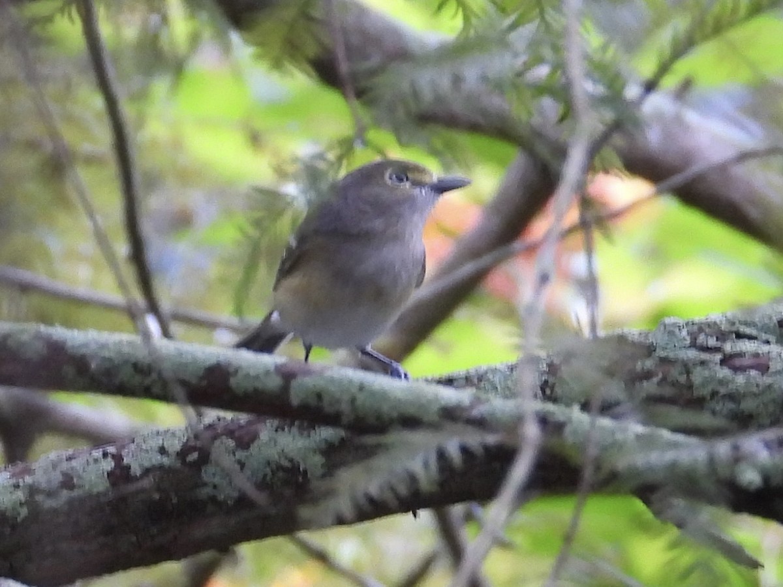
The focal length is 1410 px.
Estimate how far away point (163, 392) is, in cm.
31.2
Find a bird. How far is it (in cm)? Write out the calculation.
Pixel: (352, 261)
Opposite edges: (270, 352), (423, 167)
Size in pixels = sqrt((423 - 270)^2 + (352 - 167)^2) = 240 px
Physical size ≈ 8.4 cm
Distance from the camera = focal length * physical size / size in pixels = 1410 * 8.4 / 240 = 49.4 cm
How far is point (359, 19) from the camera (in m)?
0.453
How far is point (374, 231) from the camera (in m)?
0.493
